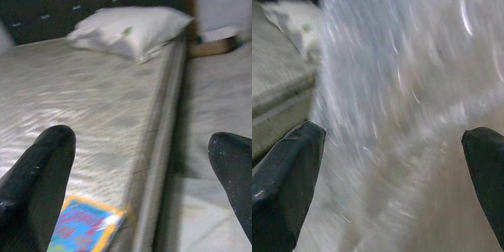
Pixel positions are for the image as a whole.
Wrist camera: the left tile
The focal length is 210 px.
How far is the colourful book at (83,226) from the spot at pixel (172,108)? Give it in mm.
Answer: Looks like 537mm.
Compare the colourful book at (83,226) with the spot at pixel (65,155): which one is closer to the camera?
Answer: the spot at pixel (65,155)
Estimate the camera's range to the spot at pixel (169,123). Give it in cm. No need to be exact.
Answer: It's 76cm away.
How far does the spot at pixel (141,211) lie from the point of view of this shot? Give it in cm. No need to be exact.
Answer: Approximately 51cm.
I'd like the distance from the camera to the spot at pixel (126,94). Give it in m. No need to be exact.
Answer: Estimated at 0.80m.
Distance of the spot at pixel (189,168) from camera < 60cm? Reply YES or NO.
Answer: NO.
